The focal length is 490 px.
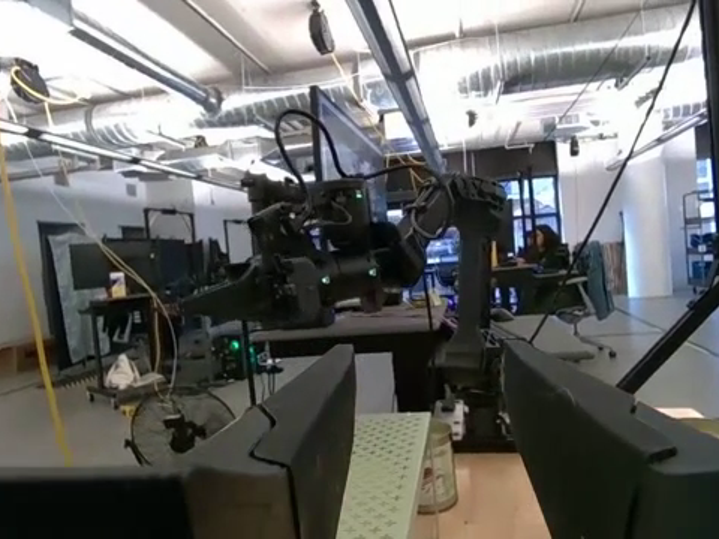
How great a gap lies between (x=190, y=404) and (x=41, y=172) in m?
3.894

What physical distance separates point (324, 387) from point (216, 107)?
490.9 cm

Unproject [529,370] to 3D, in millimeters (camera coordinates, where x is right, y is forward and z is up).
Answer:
(32, 88, -19)

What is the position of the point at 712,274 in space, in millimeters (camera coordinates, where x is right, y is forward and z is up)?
(506, 668, -7)

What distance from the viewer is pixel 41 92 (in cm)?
432.3

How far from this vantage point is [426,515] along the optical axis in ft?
1.833

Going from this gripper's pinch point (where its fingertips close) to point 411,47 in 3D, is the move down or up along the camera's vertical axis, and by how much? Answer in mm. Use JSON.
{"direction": "up", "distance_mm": 1969}

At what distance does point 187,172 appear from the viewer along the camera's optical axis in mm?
5433

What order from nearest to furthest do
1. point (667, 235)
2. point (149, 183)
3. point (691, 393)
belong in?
point (691, 393), point (667, 235), point (149, 183)

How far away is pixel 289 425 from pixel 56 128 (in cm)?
567.9

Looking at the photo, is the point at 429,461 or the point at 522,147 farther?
the point at 522,147

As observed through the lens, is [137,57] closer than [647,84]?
Yes

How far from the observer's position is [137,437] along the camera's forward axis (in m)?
2.565

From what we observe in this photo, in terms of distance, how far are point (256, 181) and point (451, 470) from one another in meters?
0.871

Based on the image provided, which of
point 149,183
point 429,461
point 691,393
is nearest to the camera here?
point 429,461

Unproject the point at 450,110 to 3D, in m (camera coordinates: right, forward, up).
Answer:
(0.943, 5.005, 1.655)

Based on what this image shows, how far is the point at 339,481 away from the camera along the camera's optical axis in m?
0.086

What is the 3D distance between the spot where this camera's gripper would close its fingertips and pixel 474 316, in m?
0.628

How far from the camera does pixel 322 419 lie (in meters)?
0.073

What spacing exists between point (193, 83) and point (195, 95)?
0.100 meters

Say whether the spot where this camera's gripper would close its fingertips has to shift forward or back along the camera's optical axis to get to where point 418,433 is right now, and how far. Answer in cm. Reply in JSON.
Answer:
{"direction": "forward", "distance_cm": 34.7}

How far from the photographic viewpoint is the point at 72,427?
3581 millimetres

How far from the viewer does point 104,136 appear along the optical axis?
489.9 centimetres

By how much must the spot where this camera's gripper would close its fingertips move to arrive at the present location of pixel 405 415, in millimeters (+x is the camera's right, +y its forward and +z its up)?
(34, 398, -134)

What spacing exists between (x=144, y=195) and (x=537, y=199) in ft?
14.248

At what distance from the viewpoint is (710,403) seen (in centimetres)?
277.6

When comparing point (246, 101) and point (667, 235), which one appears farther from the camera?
point (667, 235)
